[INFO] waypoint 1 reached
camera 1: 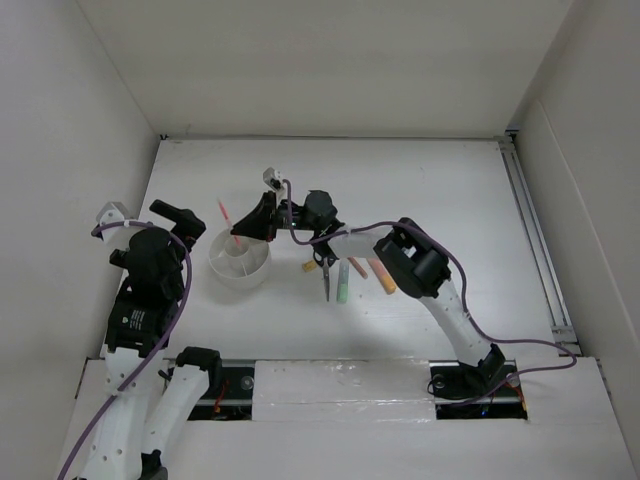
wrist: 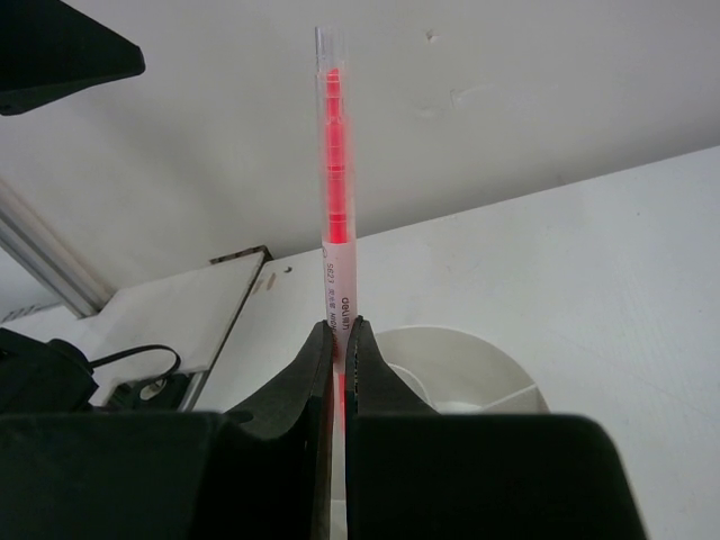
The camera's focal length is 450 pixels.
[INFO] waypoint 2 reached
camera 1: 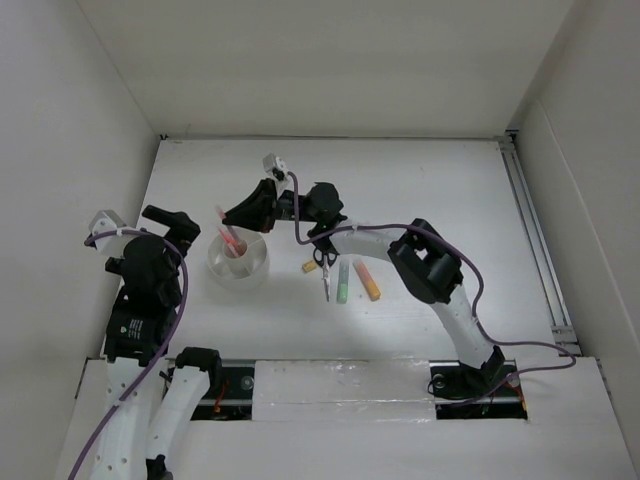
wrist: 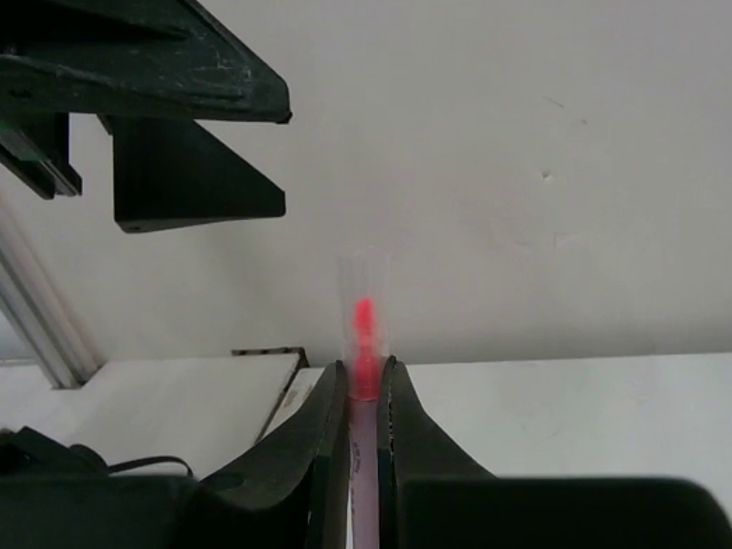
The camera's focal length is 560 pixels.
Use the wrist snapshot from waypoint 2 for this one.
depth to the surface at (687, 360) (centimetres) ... 46.8
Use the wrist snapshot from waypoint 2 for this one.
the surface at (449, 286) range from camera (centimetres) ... 53.6
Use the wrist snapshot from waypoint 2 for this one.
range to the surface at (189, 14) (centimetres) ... 17.3
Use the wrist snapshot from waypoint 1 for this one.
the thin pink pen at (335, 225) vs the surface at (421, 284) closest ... thin pink pen at (335, 225)
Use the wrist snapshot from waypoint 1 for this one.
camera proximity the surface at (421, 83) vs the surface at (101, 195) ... surface at (421, 83)
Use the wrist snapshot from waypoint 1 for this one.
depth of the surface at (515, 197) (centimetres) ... 48.7
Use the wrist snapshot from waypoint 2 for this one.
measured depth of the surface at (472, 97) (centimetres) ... 44.4
